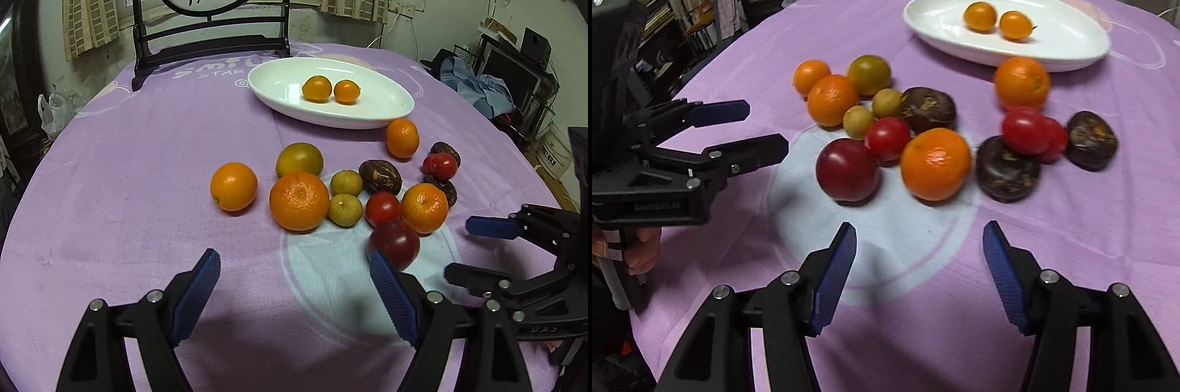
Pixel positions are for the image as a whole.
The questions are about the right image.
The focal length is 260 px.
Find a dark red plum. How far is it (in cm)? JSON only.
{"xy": [847, 170], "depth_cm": 14.1}
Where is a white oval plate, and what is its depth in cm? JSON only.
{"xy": [1072, 42], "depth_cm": 26.0}
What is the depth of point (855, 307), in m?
0.119
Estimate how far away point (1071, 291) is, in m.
0.064
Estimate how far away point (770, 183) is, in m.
0.175
